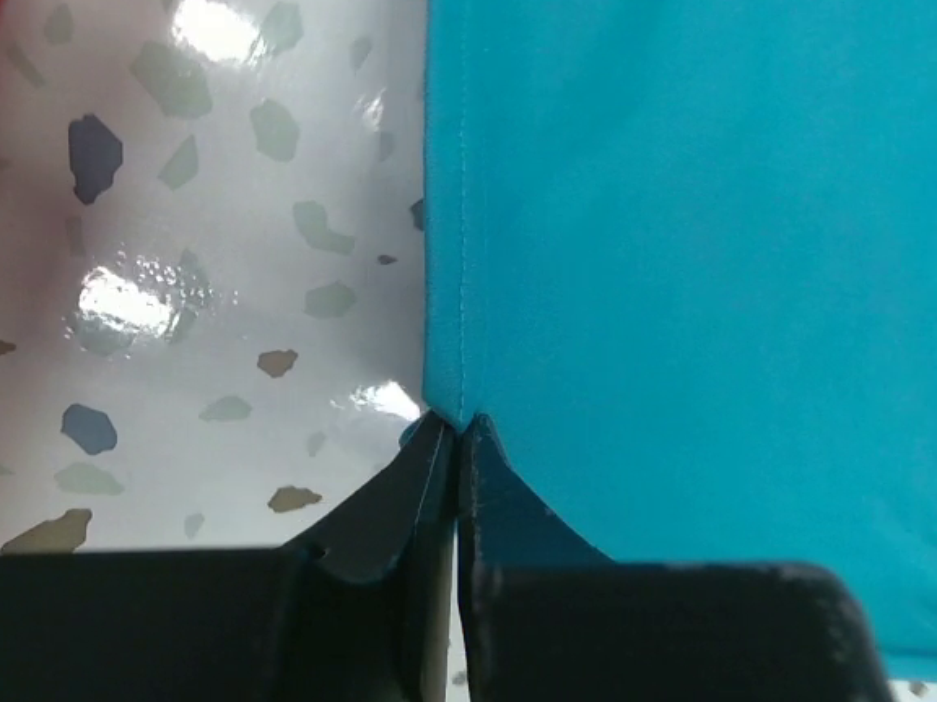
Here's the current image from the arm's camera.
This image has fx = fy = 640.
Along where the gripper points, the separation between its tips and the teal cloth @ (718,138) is 9.1 cm.
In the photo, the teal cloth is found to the right of the gripper.
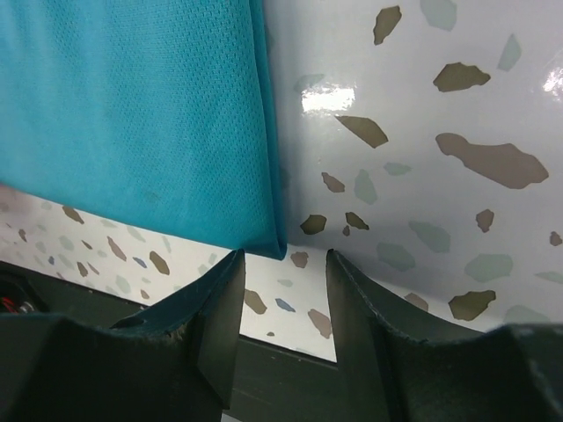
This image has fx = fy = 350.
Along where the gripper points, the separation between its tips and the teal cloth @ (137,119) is 3.4 cm.
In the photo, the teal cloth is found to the left of the gripper.
